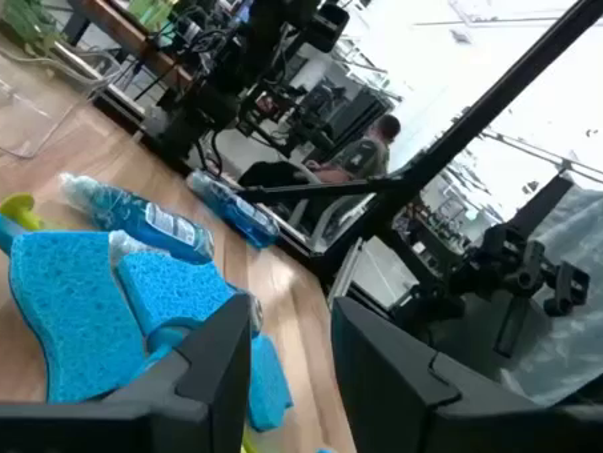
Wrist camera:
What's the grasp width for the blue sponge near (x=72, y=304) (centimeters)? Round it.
6 centimeters or so.

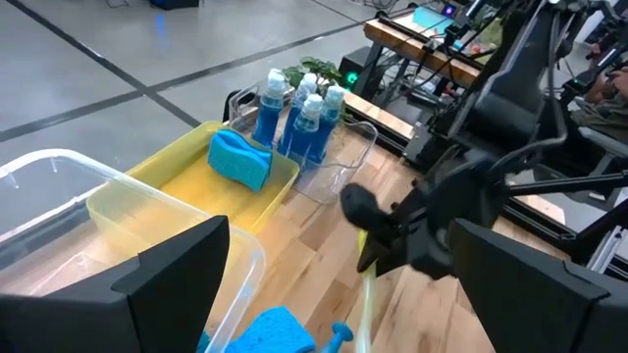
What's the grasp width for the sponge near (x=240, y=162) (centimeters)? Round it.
7 centimeters or so.

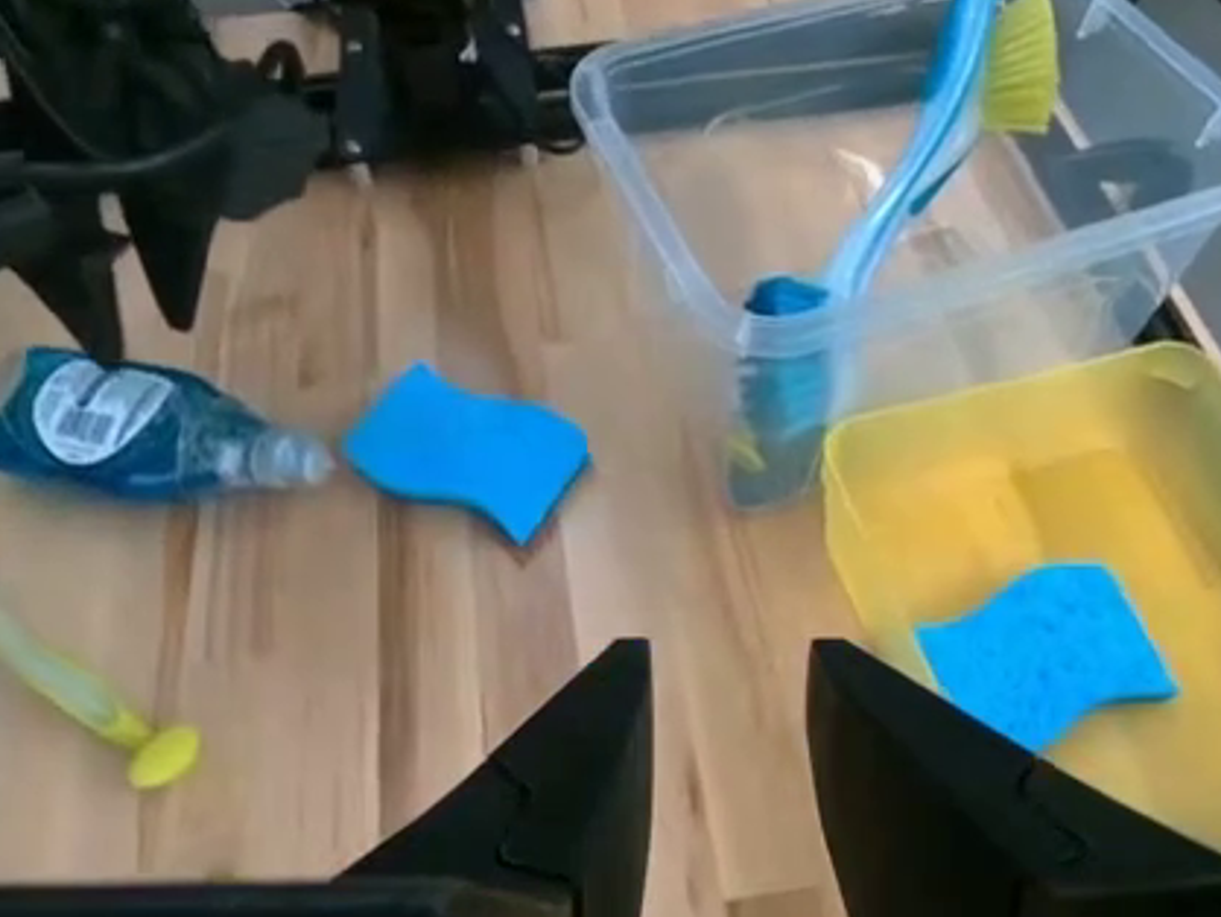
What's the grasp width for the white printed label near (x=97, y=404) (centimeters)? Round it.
5 centimeters or so.

